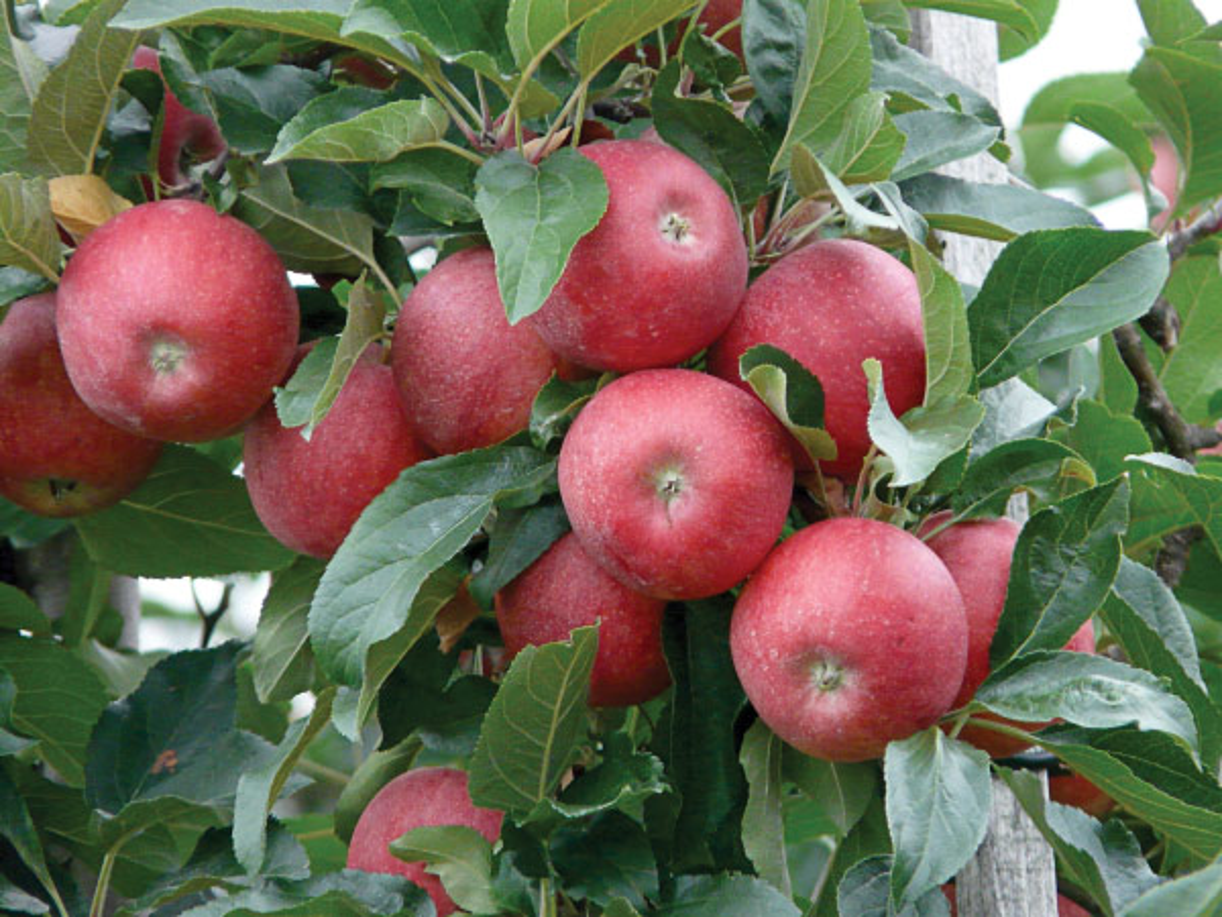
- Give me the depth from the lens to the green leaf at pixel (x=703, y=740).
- From the viewpoint of this photo, the green leaf at pixel (x=703, y=740) is 77.9 centimeters away.
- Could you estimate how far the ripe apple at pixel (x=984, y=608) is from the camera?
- Along the camera's viewing axis, the ripe apple at pixel (x=984, y=608) is 75.1 centimeters out.
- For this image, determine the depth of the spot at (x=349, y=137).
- The distance from the camera to the spot at (x=349, y=137) is 74.5 centimeters.
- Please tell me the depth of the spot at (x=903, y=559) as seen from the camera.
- The estimated depth of the spot at (x=903, y=559) from the camera is 71.0 centimeters.
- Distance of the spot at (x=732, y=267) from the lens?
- From where the picture was taken, the spot at (x=732, y=267) is about 75.5 centimeters away.
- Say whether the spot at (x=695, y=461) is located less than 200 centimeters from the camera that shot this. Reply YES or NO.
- YES
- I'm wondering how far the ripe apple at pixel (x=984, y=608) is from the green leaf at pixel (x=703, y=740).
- The distance of the green leaf at pixel (x=703, y=740) from the ripe apple at pixel (x=984, y=608) is about 10.2 centimeters.
